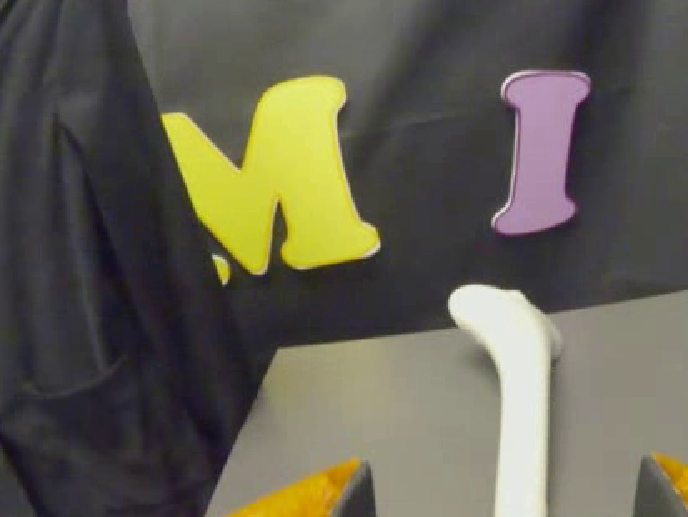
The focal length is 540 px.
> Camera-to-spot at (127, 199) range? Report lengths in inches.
15.0 inches.
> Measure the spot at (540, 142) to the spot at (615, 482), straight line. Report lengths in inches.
26.1 inches.
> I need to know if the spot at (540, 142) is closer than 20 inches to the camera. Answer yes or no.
No.
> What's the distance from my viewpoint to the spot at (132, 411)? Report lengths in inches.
15.6 inches.
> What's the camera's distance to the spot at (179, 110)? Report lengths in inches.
29.9 inches.
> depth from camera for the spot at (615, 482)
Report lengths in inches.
11.6 inches.
